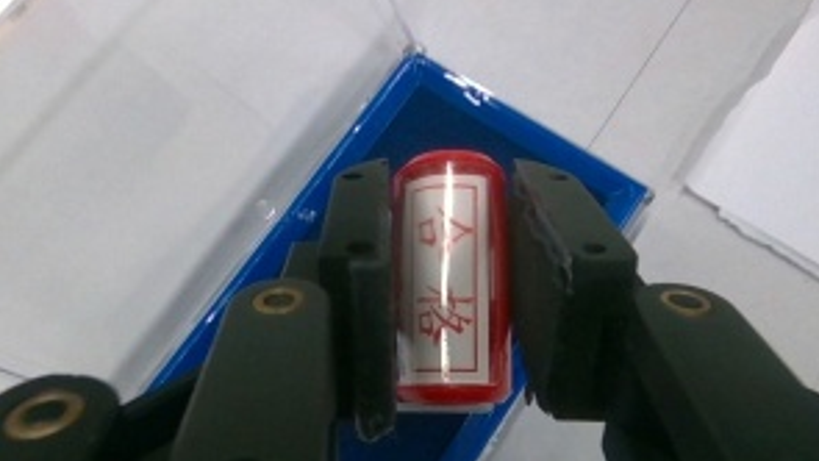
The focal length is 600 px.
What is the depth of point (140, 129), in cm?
19.8
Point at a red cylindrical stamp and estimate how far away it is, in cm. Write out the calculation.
Location: (451, 181)
Edge pixels: (450, 151), (454, 406)
Size in the image = √((454 − 450)² + (406 − 151)²) = 255 px
Actual size ≈ 4.6 cm
Depth = focal length × actual size ÷ size in the image = 600 × 4.6 ÷ 255 = 10.8 cm
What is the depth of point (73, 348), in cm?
18.0
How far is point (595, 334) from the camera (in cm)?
8.6
